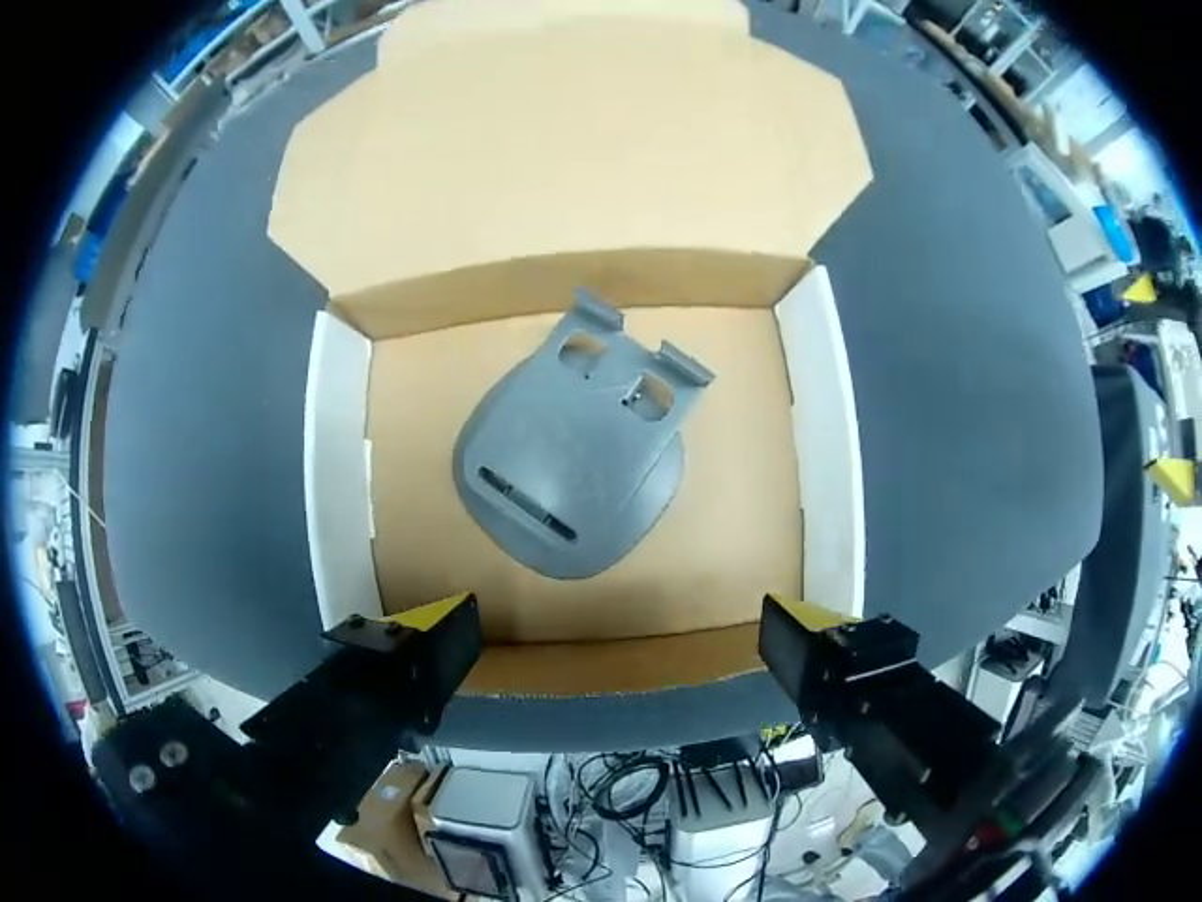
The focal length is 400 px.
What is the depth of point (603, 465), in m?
0.15
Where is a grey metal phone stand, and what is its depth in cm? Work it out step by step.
Position in the image: (570, 451)
Edge pixels: (508, 552), (643, 349)
Apparent size = √((643 − 508)² + (552 − 349)²) = 244 px
Real size ≈ 9.8 cm
Depth = focal length × real size ÷ apparent size = 400 × 9.8 ÷ 244 = 16.1 cm
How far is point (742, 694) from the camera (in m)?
0.15
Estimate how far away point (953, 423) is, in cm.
16.7
